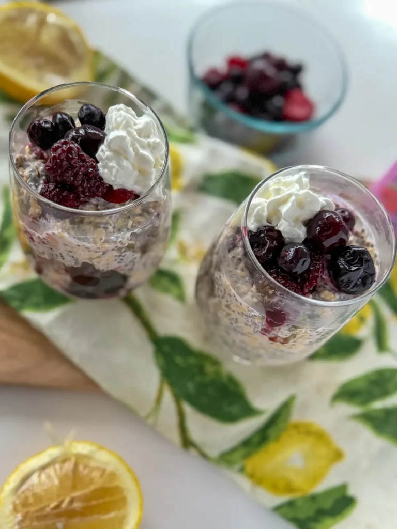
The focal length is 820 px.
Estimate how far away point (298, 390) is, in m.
0.440
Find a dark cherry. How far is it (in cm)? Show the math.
Location: (352, 269)
Edges: (342, 248), (362, 292)
Size in the image = sqrt((362 - 342)**2 + (292 - 248)**2) = 48 px
Actual size ~ 2.2 cm
Depth = focal length * actual size / size in the image = 820 * 2.2 / 48 = 37.6 cm
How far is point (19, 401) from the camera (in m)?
0.426
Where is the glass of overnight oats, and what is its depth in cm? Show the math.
Location: (90, 189)
Edges: (78, 84), (103, 296)
Size in the image = sqrt((103 - 78)**2 + (296 - 84)**2) = 213 px
Actual size ~ 9.8 cm
Depth = focal length * actual size / size in the image = 820 * 9.8 / 213 = 37.7 cm
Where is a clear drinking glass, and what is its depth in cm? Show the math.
Location: (87, 232)
Edges: (56, 87), (111, 296)
Size in the image = sqrt((111 - 56)**2 + (296 - 87)**2) = 216 px
Actual size ~ 10.2 cm
Depth = focal length * actual size / size in the image = 820 * 10.2 / 216 = 38.7 cm
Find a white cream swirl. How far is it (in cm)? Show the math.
Location: (130, 150)
Edges: (124, 105), (135, 191)
Size in the image = sqrt((135 - 124)**2 + (191 - 105)**2) = 87 px
Actual size ~ 4.0 cm
Depth = focal length * actual size / size in the image = 820 * 4.0 / 87 = 37.7 cm
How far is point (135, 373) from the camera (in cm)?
43.3
